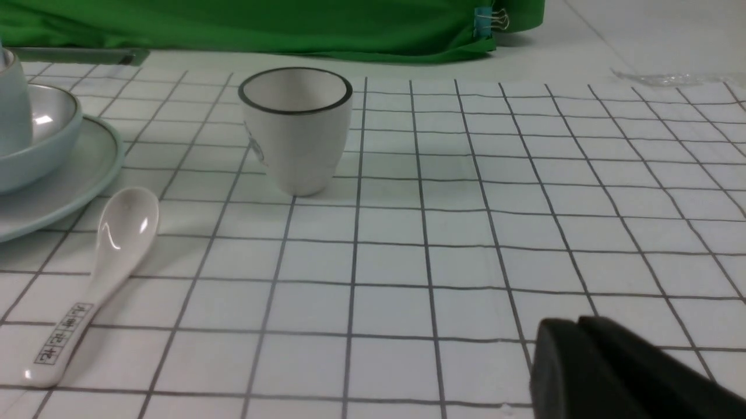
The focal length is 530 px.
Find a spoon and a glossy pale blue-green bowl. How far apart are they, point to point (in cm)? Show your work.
Spoon: pixel (128, 226), depth ≈ 33.5 cm
Glossy pale blue-green bowl: pixel (27, 164), depth ≈ 33.7 cm
Offset across the image ≈ 7.7 cm
Depth offset = 33.7 - 33.5 = 0.2 cm
Total distance = √(offset across the image² + depth offset²) = √(7.7² + 0.2²) = 7.7 cm
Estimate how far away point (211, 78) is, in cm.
55.2
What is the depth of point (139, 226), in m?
0.334
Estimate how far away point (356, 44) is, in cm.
61.4
